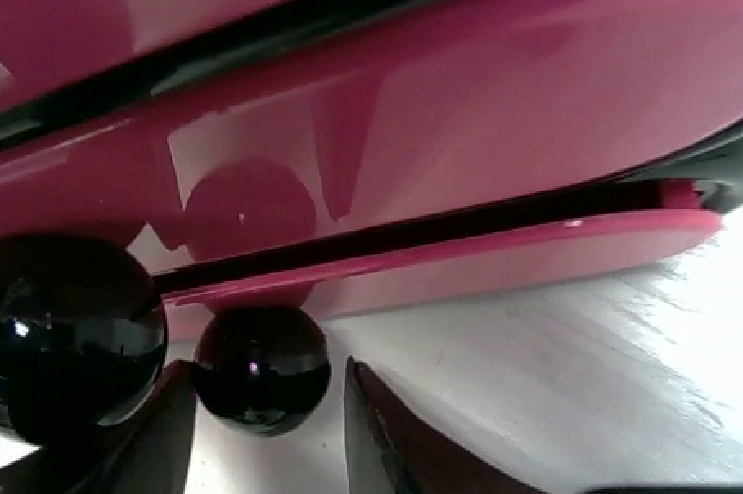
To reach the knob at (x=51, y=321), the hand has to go left.
